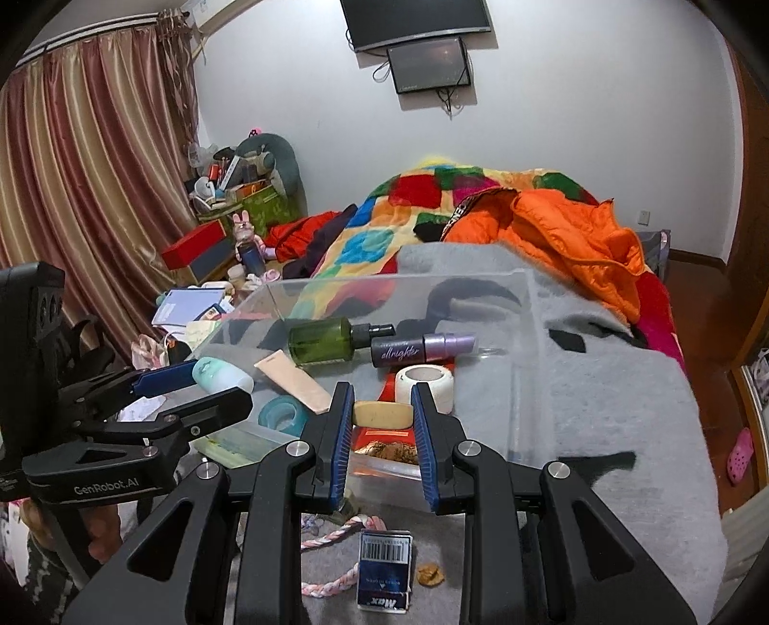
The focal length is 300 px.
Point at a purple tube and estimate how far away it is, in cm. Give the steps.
Pixel: (388, 352)
Endpoints: (371, 353), (474, 345)
Apparent span = sqrt((474 - 371)**2 + (353 - 345)**2) = 103 px
True span ~ 8.5 cm
Distance = focal length * true span / apparent span = 300 * 8.5 / 103 = 24.8 cm
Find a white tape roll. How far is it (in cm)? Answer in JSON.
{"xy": [436, 376], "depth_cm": 19.1}
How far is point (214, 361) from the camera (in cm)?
17.4
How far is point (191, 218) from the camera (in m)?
1.648
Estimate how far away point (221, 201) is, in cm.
160.1
